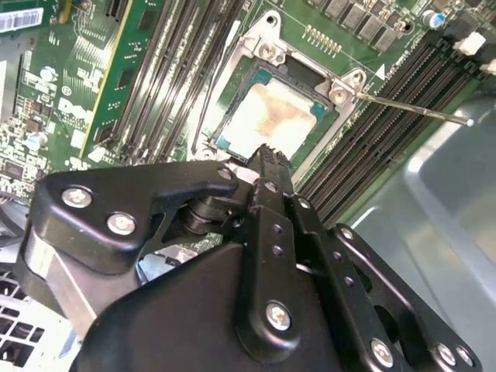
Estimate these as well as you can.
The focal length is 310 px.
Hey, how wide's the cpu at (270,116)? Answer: 4.4 cm
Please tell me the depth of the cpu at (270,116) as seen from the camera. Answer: 17.3 cm
